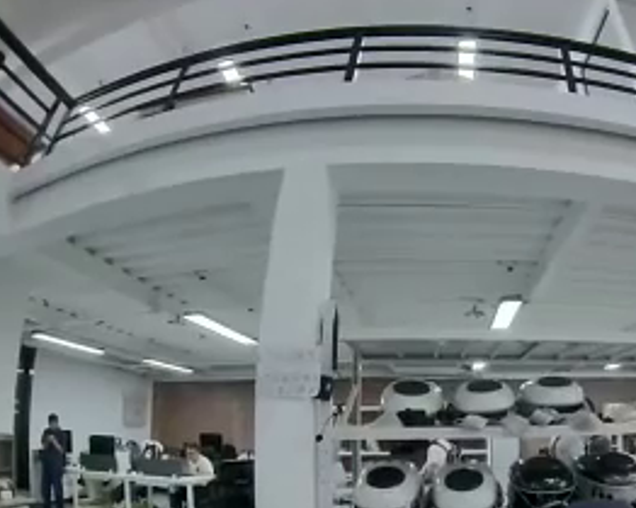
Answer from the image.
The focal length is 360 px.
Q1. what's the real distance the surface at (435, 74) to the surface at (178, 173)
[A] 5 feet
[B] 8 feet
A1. [A]

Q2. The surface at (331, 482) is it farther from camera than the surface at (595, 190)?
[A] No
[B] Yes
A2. [A]

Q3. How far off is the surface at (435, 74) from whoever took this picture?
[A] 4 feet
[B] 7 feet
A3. [B]

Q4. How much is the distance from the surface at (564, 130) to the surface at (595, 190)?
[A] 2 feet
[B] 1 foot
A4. [B]

